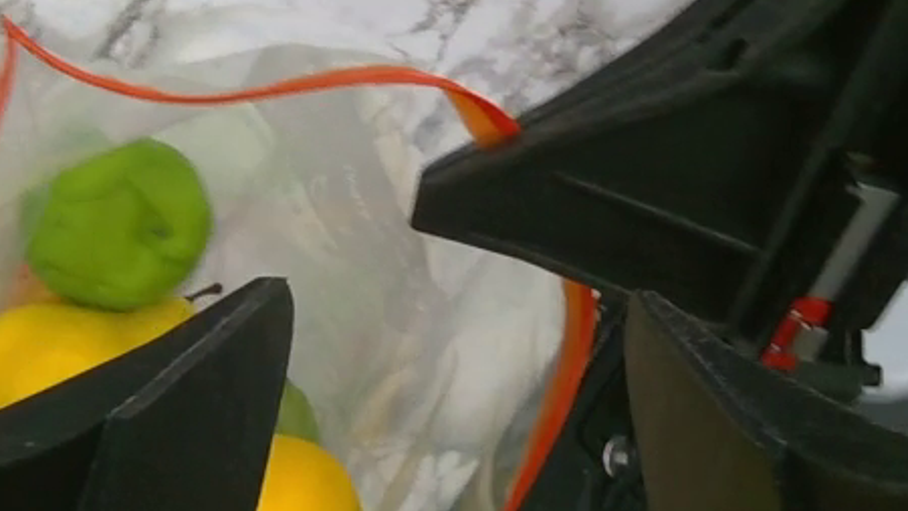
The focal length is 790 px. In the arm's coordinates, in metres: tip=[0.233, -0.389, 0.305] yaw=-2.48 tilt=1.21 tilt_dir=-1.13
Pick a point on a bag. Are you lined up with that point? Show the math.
Bag: pixel (428, 340)
Spot straight below the gripper: (176, 385)
Gap right in the image ≈ 0.136 m
Gap up in the image ≈ 0.030 m
Image right, in the arm's axes = (cos(yaw), sin(yaw)) = (cos(-2.48), sin(-2.48)) = (-0.789, -0.614)
Image up, in the arm's axes = (-sin(yaw), cos(yaw)) = (0.614, -0.789)
Move = gap right · image right + gap up · image up = 0.136 · (-0.789, -0.614) + 0.030 · (0.614, -0.789) = (-0.089, -0.107) m
New position = tip + move = (0.233, -0.389) + (-0.089, -0.107) = (0.144, -0.496) m
Distance to move = √((-0.089)² + (-0.107)²) = 0.139 m
Lined up (within 0.02 m)? 0.139 ≥ 0.02, so no
